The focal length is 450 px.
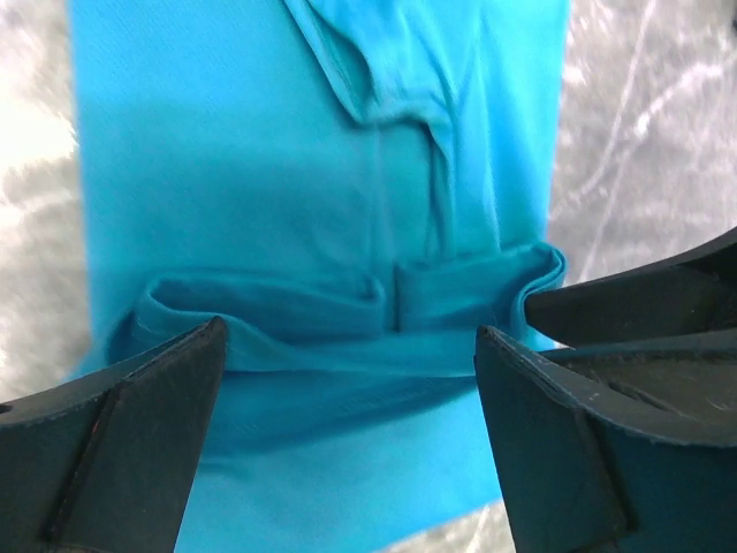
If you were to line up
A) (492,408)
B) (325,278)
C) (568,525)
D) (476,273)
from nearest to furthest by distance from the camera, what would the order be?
(568,525)
(492,408)
(325,278)
(476,273)

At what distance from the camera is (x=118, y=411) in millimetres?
86

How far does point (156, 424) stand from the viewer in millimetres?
101

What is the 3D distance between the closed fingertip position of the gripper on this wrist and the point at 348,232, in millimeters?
53

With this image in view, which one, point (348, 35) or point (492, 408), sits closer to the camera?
point (492, 408)

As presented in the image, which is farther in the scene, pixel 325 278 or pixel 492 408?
pixel 325 278

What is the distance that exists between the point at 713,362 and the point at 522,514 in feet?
0.221

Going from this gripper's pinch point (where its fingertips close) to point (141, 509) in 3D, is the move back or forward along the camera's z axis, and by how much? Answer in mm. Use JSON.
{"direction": "back", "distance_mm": 54}

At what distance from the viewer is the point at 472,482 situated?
0.241 meters

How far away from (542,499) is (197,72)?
162mm

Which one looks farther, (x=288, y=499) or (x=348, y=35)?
(x=288, y=499)

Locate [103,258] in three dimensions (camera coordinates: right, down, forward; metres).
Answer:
(-0.090, -0.007, 0.153)

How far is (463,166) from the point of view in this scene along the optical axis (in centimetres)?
20.0

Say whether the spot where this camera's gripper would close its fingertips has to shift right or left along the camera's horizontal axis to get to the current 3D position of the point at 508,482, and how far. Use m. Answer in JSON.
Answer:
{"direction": "right", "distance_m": 0.042}

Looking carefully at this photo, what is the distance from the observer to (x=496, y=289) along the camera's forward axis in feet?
0.712

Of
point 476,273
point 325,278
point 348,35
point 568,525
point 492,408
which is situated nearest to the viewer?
point 568,525

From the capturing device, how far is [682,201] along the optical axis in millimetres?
339

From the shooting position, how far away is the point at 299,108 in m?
0.171

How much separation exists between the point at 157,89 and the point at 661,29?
1.022 ft

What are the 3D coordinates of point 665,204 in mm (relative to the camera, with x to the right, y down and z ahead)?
(220, -55, 329)

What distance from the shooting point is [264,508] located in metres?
0.183

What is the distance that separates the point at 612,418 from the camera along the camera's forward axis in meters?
0.073

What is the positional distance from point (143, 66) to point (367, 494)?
0.195 metres

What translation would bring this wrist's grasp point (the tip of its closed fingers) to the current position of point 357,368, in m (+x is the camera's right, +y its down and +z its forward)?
(0.002, 0.020, 0.041)

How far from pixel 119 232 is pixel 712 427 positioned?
166mm

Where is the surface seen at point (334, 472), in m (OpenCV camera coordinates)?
(-0.014, 0.085, 0.197)

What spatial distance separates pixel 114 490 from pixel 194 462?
0.040 metres
